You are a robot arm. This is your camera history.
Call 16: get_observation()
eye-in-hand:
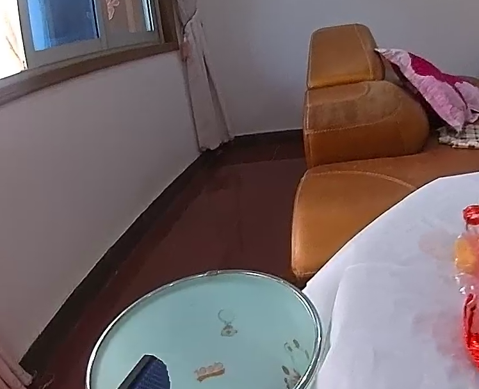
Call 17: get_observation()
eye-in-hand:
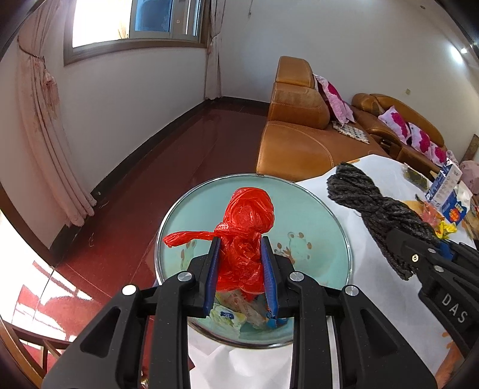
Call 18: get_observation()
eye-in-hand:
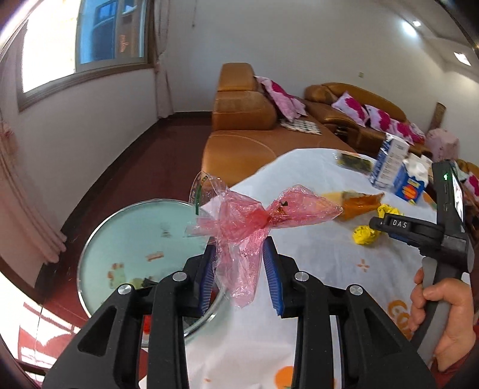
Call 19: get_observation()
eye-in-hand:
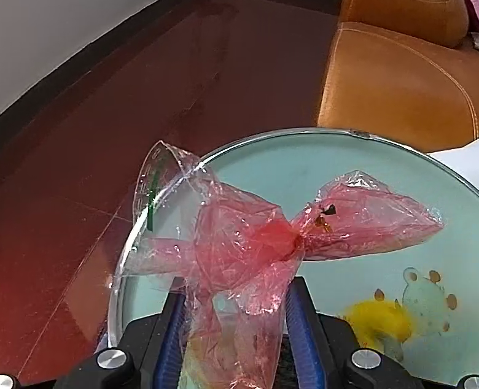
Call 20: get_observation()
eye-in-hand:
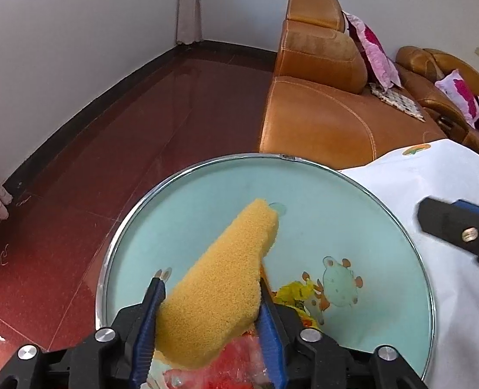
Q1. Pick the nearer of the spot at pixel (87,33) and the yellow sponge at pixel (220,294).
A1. The yellow sponge at pixel (220,294)

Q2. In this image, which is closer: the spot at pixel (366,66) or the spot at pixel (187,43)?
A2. The spot at pixel (366,66)

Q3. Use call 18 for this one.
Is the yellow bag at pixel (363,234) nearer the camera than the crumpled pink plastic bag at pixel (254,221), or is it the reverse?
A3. The crumpled pink plastic bag

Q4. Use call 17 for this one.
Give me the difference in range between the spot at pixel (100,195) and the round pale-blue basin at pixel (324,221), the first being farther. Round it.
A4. About 0.7 metres

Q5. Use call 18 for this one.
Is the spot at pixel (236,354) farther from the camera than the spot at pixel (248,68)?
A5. No

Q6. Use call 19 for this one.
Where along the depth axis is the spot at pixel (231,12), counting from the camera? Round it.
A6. About 2.0 metres

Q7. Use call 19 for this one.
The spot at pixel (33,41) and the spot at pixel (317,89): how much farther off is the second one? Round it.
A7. About 0.4 metres

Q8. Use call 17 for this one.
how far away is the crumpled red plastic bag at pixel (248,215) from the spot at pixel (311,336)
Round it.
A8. About 0.1 metres

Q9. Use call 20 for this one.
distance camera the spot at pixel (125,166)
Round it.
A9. About 1.1 metres

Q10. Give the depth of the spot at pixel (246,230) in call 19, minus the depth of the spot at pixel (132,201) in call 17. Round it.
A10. -0.9 metres

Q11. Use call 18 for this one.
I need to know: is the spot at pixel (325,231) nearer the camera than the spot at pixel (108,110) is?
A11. Yes

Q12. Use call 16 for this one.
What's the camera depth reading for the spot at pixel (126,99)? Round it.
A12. About 1.9 metres

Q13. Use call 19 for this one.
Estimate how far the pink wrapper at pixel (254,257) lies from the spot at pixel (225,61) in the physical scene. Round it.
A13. About 1.6 metres

